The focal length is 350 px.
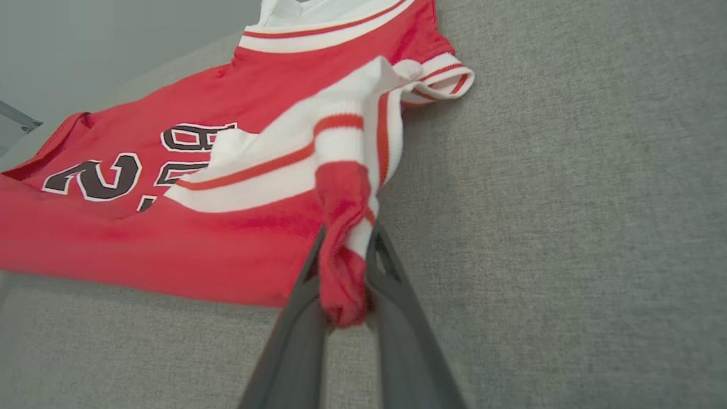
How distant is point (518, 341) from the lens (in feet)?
0.420

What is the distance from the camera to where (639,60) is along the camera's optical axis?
0.155 metres

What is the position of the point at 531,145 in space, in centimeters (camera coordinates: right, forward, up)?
(7.3, 15.6, 2.6)

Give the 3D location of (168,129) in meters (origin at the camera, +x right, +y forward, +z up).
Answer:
(-0.145, 0.246, 0.056)

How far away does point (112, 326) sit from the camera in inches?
8.23

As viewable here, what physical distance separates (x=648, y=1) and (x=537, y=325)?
0.534ft

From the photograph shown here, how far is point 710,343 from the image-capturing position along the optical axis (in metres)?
0.110

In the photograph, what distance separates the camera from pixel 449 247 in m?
0.150

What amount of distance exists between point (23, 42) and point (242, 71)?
79.8 centimetres

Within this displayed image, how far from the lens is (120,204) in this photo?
21.8 cm

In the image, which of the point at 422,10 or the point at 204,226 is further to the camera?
the point at 422,10

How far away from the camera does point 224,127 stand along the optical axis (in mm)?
225

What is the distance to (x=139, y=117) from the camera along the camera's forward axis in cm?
28.2

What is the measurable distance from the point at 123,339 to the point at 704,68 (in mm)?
324

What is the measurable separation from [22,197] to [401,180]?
0.258 metres

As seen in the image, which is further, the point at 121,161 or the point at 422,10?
the point at 121,161

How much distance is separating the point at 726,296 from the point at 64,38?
986 millimetres

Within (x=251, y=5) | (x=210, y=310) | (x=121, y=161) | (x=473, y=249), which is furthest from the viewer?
(x=251, y=5)

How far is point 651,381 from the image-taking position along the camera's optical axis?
112 mm

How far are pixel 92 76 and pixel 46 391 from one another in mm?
796

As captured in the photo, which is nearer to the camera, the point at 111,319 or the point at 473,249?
the point at 473,249

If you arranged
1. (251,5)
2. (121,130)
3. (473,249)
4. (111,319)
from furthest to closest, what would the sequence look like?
1. (251,5)
2. (121,130)
3. (111,319)
4. (473,249)

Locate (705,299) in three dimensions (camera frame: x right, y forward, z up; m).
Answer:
(0.110, 0.114, -0.031)
